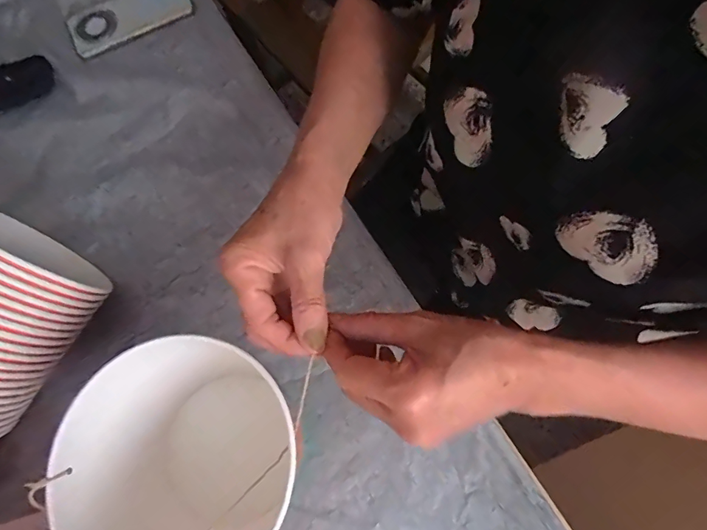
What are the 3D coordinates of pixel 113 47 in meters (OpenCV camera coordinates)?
(-0.310, -0.281, 0.555)

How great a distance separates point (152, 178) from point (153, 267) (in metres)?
0.11

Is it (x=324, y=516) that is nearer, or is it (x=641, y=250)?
(x=641, y=250)

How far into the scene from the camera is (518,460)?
0.37 metres

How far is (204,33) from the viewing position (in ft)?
1.84

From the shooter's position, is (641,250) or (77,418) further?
(77,418)

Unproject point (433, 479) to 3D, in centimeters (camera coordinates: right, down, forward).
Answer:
(7.3, 19.6, 37.9)

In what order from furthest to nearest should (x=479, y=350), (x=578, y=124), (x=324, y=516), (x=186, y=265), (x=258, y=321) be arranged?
1. (x=186, y=265)
2. (x=324, y=516)
3. (x=258, y=321)
4. (x=479, y=350)
5. (x=578, y=124)

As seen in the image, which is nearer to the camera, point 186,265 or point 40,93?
point 186,265

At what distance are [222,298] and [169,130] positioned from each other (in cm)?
22.3

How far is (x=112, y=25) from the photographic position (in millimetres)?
559

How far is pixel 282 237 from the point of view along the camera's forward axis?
272 mm

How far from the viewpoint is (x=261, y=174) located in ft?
1.61

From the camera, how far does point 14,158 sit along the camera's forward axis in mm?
507

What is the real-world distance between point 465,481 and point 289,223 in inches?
11.21

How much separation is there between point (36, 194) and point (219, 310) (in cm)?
26.2

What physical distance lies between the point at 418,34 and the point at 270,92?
0.642 ft

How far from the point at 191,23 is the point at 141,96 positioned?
5.08 inches

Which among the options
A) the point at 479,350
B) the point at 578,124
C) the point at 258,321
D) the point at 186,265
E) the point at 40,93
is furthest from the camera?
the point at 40,93

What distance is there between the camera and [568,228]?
0.824 ft

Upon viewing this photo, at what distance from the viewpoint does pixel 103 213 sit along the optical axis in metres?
0.48

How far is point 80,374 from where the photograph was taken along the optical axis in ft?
1.39

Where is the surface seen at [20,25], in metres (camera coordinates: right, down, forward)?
(-0.442, -0.317, 0.571)
